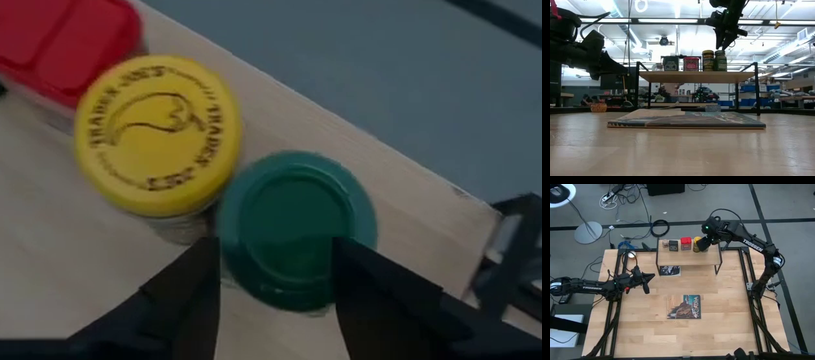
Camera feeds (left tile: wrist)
<question>From the jaws, how far left or right is the yellow-capped jar at <157, 137>, in metres? Format: JSON Positive means right.</question>
<answer>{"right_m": -0.033}</answer>
<question>How far is the yellow-capped jar at <157, 137> from me, looking through this camera, in metres? Format: JSON</question>
<answer>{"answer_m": 0.118}</answer>
<question>Tell me the distance from the viewpoint to the green-capped jar at <296, 227>. Report lengths in metres. Format: JSON</question>
<answer>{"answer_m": 0.111}</answer>
<question>How far does the green-capped jar at <296, 227> sit to either side of the jaws, in metres? Format: JSON Positive means right.</question>
<answer>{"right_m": 0.005}</answer>
<question>According to the camera on the gripper, do we move up or down to point at the yellow-capped jar at <157, 137>? Format: JSON</question>
<answer>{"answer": "up"}</answer>
